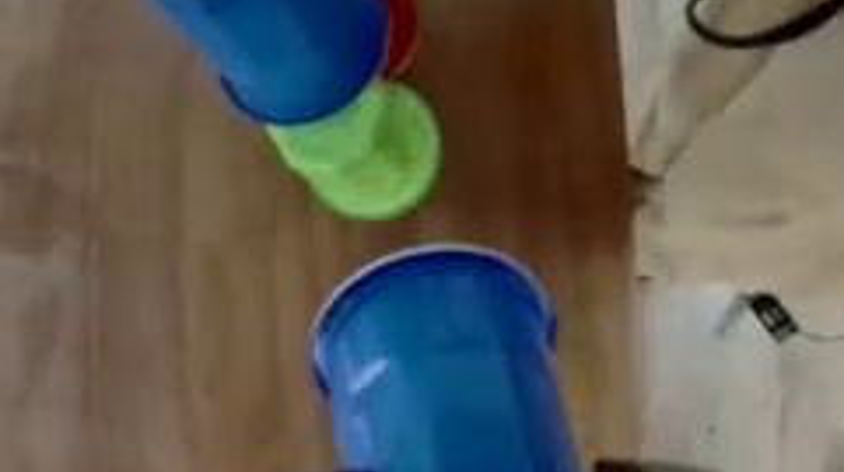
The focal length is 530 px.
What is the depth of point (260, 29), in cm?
14.9
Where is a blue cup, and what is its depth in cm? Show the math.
Location: (432, 354)
Opposite edges: (348, 464), (565, 423)
Apparent size = √((565 - 348)² + (464 - 423)²) = 221 px
Actual size ≈ 4.7 cm
Depth = focal length × actual size / apparent size = 530 × 4.7 / 221 = 11.3 cm
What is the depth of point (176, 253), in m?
0.283
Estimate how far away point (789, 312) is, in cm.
95.0
